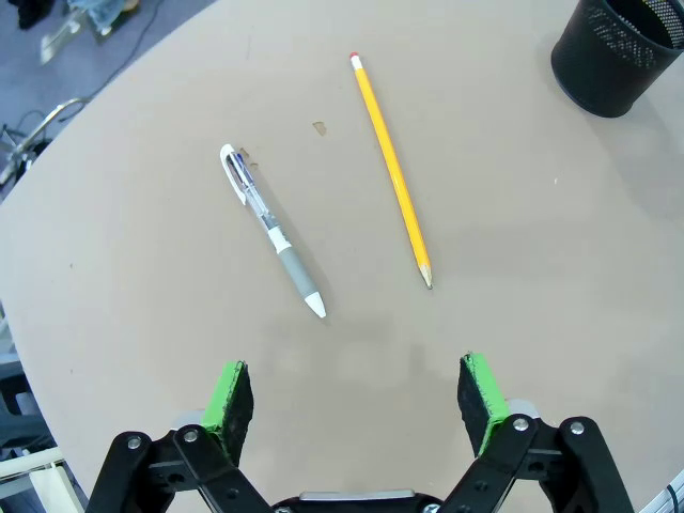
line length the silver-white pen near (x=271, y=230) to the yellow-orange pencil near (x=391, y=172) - 3 inches
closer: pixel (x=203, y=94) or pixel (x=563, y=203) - pixel (x=563, y=203)
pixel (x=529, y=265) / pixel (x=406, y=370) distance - 4 inches
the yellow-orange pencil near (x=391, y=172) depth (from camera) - 10 inches
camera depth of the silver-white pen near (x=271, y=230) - 10 inches
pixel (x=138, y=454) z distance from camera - 3 inches
